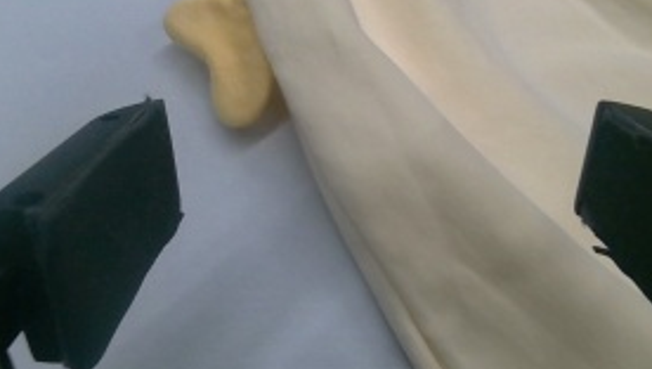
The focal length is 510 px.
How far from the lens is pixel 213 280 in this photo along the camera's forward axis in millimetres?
144

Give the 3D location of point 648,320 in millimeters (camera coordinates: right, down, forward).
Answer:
(83, 35, 129)

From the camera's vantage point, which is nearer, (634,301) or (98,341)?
(98,341)

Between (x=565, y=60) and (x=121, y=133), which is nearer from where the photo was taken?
(x=121, y=133)

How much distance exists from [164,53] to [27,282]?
12.0cm

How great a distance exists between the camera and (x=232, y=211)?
0.501 feet

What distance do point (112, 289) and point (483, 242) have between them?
0.326ft

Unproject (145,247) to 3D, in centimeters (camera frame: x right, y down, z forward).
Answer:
(-3.1, 1.1, 9.1)

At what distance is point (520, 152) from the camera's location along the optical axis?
163 mm

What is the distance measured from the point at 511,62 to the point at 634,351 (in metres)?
0.099

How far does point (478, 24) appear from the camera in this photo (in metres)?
0.181

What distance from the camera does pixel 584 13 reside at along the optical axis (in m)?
0.191

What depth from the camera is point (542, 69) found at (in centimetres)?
17.8

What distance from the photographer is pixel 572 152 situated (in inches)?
6.35

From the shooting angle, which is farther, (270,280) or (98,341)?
(270,280)

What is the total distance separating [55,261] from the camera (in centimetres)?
6.9

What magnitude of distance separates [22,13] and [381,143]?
12.9cm

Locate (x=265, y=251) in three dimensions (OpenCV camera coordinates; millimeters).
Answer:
(-17, 19, 149)

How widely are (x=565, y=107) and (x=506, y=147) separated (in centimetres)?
2.9

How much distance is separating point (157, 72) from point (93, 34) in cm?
2.6

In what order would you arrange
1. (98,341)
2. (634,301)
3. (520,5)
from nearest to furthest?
1. (98,341)
2. (634,301)
3. (520,5)

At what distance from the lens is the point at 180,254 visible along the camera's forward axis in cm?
14.6

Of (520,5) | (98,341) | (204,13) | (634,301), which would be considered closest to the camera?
(98,341)
